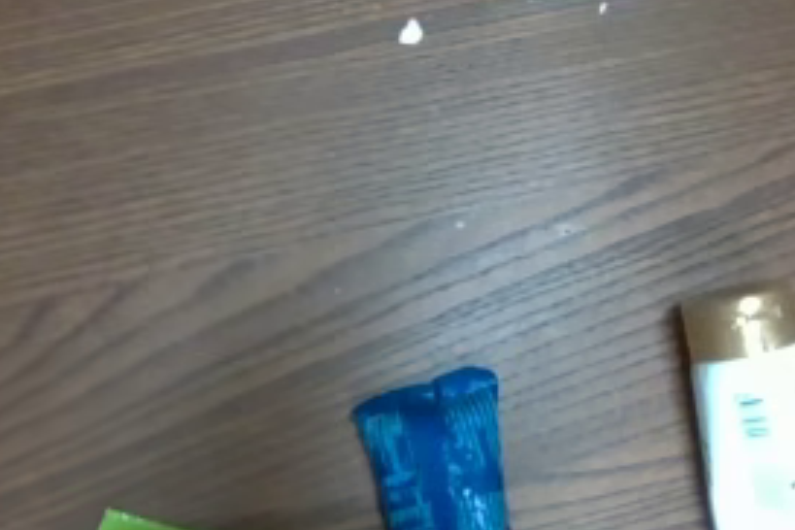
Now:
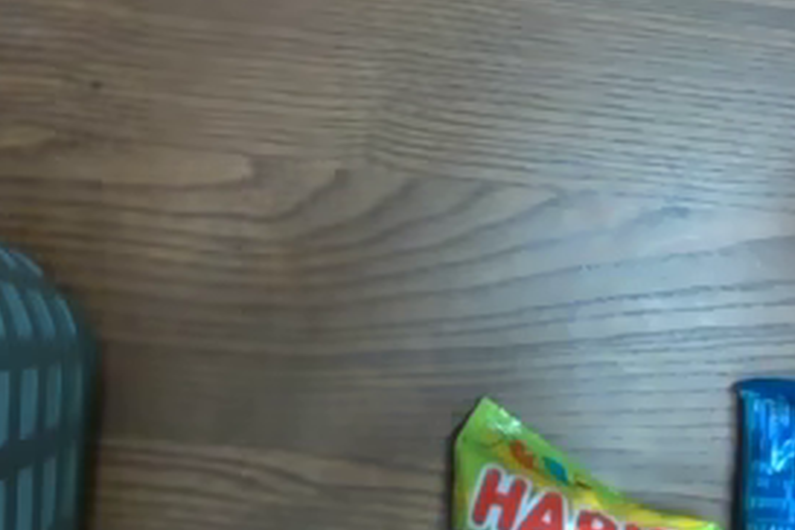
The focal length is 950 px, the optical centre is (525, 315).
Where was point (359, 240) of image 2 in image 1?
out of view
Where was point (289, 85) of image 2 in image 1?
out of view
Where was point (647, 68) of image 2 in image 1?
[168, 139]
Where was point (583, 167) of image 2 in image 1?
[136, 253]
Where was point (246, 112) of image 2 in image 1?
out of view
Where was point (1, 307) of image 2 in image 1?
out of view
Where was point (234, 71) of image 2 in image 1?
out of view
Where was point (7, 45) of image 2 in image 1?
out of view
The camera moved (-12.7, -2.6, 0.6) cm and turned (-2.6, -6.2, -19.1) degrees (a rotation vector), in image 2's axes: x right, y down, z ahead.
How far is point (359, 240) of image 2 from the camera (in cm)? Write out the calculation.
Same point in image 1: out of view, so can't triangulate
Depth by eye ≈ 40.6 cm
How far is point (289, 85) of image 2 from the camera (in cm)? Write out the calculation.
Same point in image 1: out of view, so can't triangulate
Depth by eye ≈ 40.4 cm
